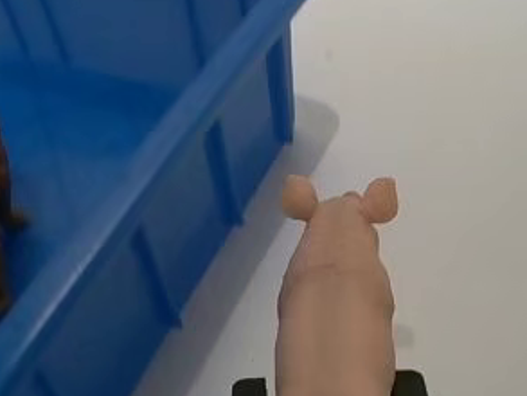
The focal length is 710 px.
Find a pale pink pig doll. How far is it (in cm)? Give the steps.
Location: (333, 324)
Edges: (274, 355), (394, 360)
Size in pixels = √((394 − 274)² + (360 − 355)²) = 120 px
Real size ≈ 2.7 cm
Depth = focal length × real size ÷ size in pixels = 710 × 2.7 ÷ 120 = 16.0 cm
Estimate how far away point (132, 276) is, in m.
0.197
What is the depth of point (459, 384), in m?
0.219
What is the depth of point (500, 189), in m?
0.272
